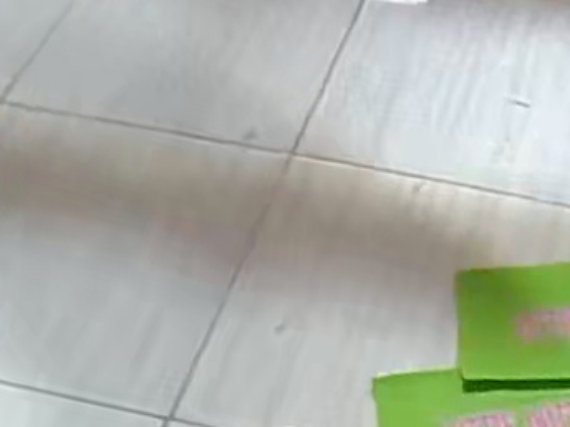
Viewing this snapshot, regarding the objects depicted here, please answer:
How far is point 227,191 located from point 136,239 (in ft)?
0.52

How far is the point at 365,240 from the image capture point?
1.39 metres

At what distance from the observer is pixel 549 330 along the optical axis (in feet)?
4.12

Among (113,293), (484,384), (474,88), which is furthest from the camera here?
(474,88)

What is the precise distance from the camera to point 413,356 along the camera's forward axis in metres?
1.37

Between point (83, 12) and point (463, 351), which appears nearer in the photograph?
point (463, 351)

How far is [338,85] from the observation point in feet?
5.14

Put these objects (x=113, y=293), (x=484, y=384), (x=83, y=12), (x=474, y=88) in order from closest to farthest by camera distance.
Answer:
(x=484, y=384)
(x=113, y=293)
(x=474, y=88)
(x=83, y=12)

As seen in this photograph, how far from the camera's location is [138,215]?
149.1cm

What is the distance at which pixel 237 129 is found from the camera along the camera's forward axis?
2145mm

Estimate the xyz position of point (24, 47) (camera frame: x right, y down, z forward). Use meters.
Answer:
(-0.431, -0.278, 1.966)

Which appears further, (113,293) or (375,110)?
(375,110)

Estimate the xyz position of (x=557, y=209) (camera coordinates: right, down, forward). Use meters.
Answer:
(0.338, -0.005, 1.385)

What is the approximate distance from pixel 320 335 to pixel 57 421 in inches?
12.47

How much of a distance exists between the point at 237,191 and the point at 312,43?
0.68 meters

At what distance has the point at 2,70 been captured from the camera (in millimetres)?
1997

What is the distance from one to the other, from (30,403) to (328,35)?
952 millimetres

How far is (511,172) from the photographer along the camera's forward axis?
162.7 centimetres

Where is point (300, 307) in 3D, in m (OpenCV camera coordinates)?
(0.020, 0.112, 1.364)

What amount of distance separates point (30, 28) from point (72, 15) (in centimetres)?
7.3

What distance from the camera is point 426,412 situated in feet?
3.89

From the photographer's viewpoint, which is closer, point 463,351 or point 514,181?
point 463,351

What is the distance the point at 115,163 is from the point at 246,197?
0.20 meters
